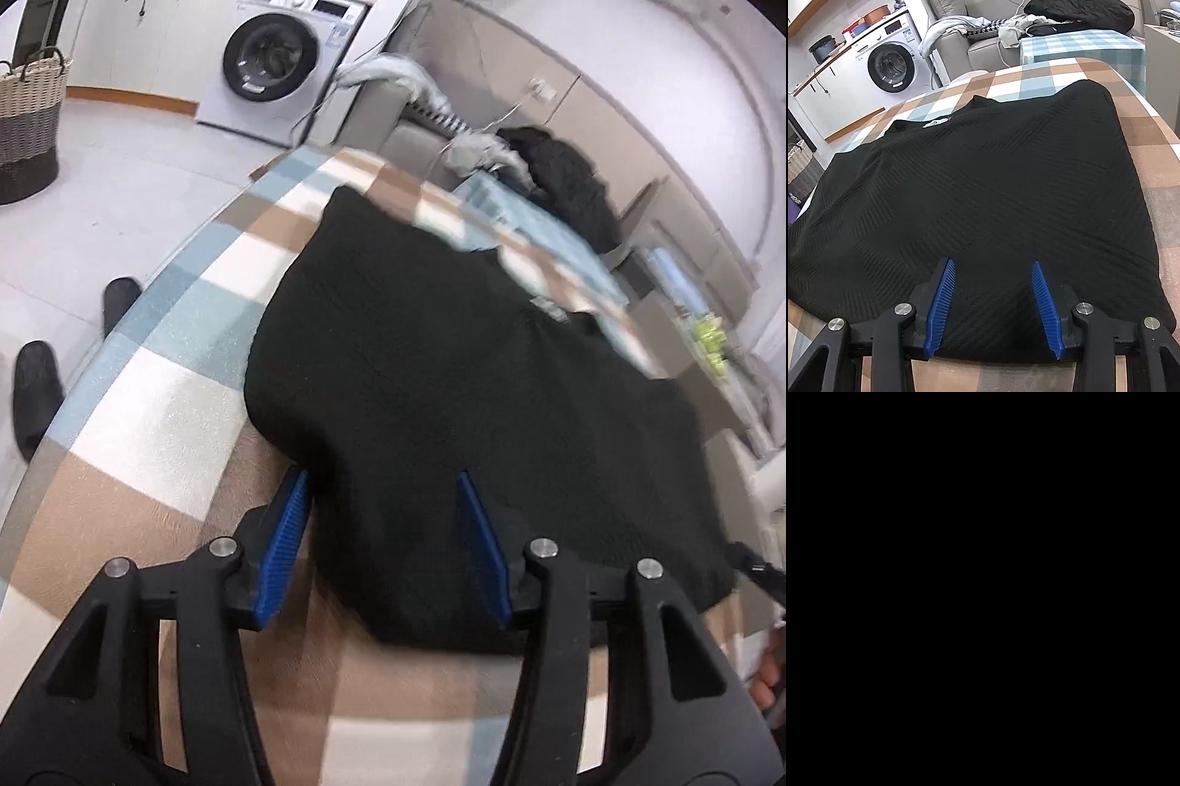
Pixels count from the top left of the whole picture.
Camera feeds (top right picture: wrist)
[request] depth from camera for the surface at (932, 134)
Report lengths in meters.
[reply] Approx. 0.36 m
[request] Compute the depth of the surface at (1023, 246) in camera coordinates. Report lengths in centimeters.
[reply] Approx. 17 cm
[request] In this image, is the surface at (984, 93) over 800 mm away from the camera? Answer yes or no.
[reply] No
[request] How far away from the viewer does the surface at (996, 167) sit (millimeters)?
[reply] Approx. 247 mm
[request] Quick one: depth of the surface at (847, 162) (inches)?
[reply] Approx. 17 in
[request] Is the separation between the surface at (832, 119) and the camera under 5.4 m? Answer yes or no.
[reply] Yes
